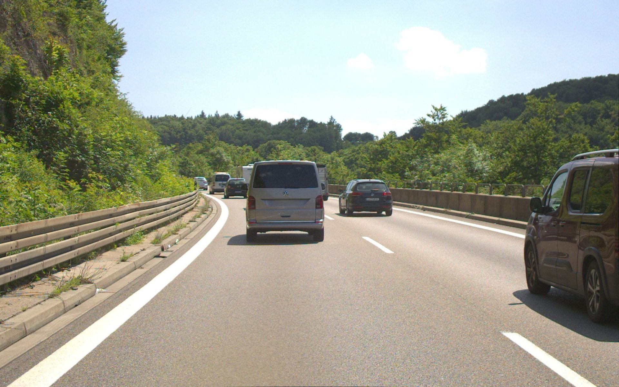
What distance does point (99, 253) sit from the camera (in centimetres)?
1841

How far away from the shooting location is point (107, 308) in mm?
13064

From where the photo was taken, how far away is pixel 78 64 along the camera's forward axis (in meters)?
45.6

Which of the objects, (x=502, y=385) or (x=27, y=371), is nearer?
(x=502, y=385)

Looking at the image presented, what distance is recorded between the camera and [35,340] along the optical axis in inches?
411

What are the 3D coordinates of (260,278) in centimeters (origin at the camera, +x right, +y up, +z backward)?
(-71, -135, -1689)

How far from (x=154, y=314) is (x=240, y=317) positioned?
1.04 m

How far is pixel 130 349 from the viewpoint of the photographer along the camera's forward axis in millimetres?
9889

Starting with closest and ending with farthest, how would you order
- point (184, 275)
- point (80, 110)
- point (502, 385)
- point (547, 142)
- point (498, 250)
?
point (502, 385) → point (184, 275) → point (498, 250) → point (80, 110) → point (547, 142)

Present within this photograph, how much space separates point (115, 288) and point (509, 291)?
5.46 meters

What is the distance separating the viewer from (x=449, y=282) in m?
16.3

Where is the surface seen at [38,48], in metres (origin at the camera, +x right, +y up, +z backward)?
(-9.73, 5.07, -39.88)

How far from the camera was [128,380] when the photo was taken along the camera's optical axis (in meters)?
8.41

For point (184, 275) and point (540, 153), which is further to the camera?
point (540, 153)

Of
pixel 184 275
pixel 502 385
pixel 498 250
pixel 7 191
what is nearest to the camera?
pixel 502 385

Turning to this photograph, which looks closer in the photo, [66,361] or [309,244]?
[66,361]

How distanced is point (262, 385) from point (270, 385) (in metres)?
0.07

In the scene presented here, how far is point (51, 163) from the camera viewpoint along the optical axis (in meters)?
29.5

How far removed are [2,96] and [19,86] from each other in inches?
55.6

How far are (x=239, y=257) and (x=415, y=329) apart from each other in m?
10.3

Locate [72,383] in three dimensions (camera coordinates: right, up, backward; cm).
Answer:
(-176, -145, -830)

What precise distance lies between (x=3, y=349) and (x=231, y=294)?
17.2 feet

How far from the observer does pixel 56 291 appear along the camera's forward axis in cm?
1354
